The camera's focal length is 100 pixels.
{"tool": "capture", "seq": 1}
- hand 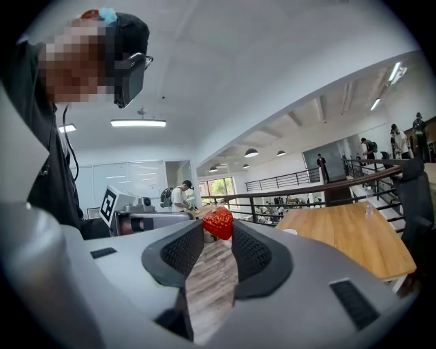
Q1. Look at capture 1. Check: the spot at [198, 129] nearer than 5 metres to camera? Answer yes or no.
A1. Yes

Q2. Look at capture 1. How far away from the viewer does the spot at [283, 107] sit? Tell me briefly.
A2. Approximately 1.07 metres.

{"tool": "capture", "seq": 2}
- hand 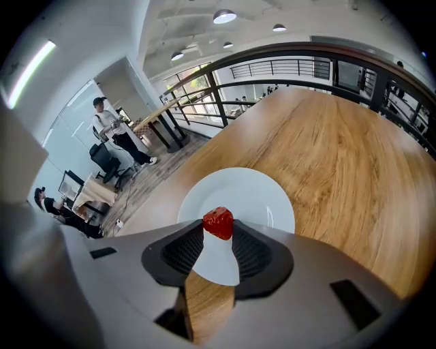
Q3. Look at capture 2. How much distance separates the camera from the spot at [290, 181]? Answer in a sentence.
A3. It's about 0.13 metres away.

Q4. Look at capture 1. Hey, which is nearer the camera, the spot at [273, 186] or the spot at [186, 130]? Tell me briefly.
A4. Going with the spot at [186, 130].

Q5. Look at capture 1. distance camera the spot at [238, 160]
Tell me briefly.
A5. Somewhere near 7.19 metres.

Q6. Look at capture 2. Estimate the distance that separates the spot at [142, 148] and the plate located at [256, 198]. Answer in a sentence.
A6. My estimate is 2.99 metres.

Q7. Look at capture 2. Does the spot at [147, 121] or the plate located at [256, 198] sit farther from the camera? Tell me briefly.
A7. The spot at [147, 121], by depth.

